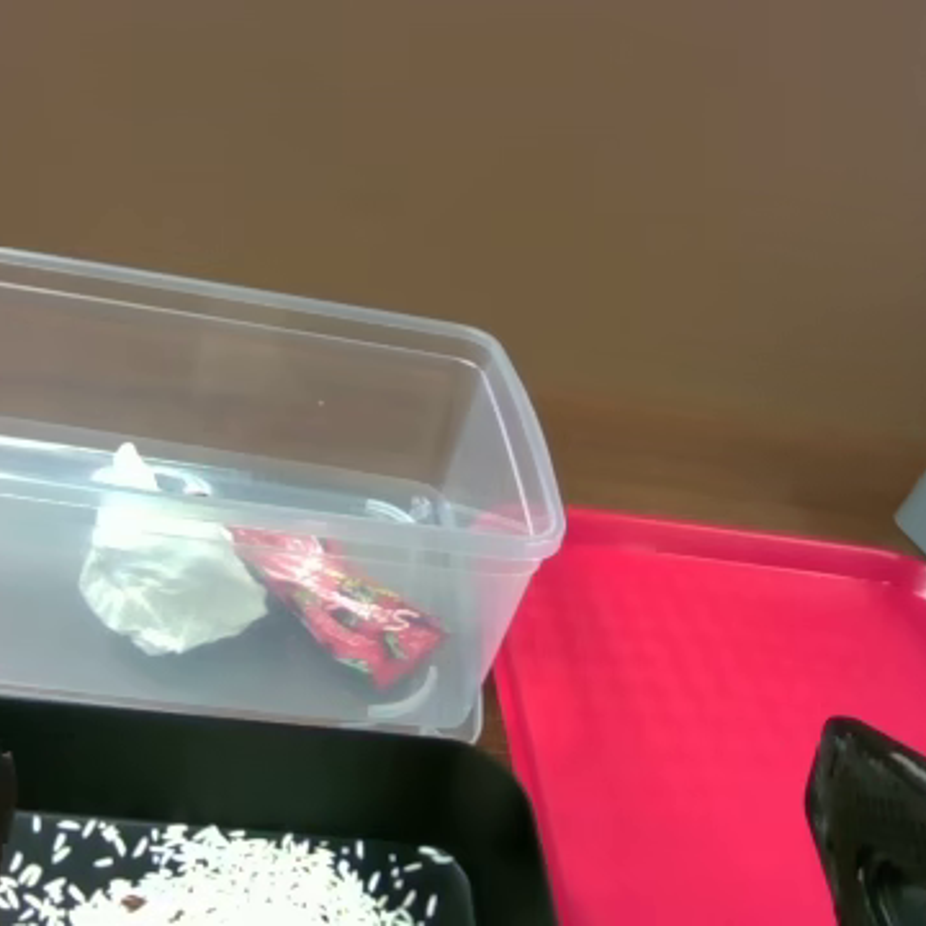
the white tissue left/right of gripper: left
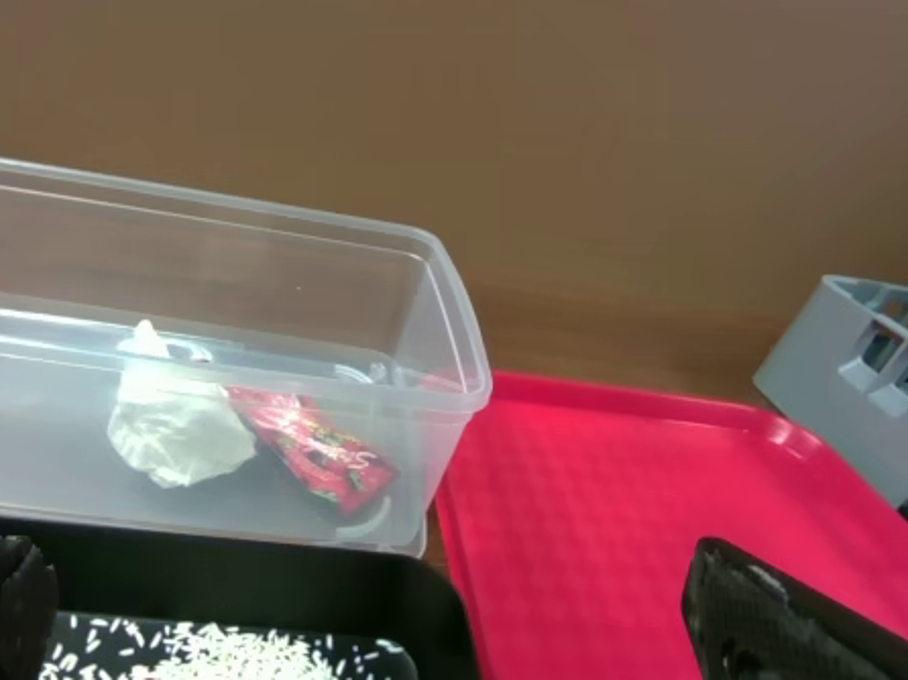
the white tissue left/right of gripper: left
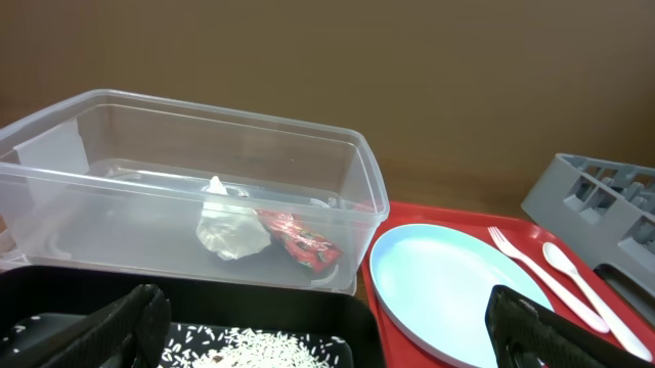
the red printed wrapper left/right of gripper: left
